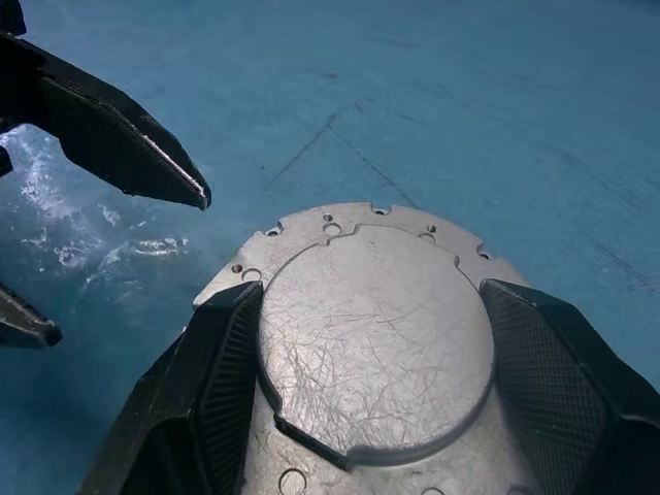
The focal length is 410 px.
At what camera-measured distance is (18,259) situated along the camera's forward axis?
0.549 ft

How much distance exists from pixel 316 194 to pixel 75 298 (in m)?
0.112

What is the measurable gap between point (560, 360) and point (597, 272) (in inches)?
4.80

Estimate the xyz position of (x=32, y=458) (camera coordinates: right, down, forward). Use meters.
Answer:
(-0.088, 0.062, 0.120)

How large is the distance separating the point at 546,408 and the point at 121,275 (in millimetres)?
154

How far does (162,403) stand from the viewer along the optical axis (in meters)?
0.061

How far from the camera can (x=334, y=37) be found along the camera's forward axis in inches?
12.27

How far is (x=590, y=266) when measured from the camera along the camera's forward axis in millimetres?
170

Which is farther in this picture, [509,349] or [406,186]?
[406,186]

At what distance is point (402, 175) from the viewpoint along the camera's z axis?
208 millimetres

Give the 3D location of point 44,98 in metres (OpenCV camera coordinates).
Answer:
(-0.080, -0.043, 0.114)

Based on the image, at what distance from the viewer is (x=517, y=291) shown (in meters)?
0.091

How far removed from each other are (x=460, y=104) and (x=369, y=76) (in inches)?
2.55

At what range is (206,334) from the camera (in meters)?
0.075

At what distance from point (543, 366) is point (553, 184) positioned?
0.158m

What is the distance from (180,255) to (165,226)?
0.063ft

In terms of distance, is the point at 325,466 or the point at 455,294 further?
the point at 455,294

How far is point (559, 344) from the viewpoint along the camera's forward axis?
7.0 centimetres

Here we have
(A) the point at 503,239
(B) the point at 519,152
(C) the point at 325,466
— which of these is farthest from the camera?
(B) the point at 519,152

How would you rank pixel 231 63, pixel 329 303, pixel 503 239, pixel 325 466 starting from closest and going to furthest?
pixel 325 466 → pixel 329 303 → pixel 503 239 → pixel 231 63

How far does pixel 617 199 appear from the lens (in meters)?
0.196

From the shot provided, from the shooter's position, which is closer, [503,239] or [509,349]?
[509,349]

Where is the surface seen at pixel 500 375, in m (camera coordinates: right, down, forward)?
(0.040, 0.028, 0.091)
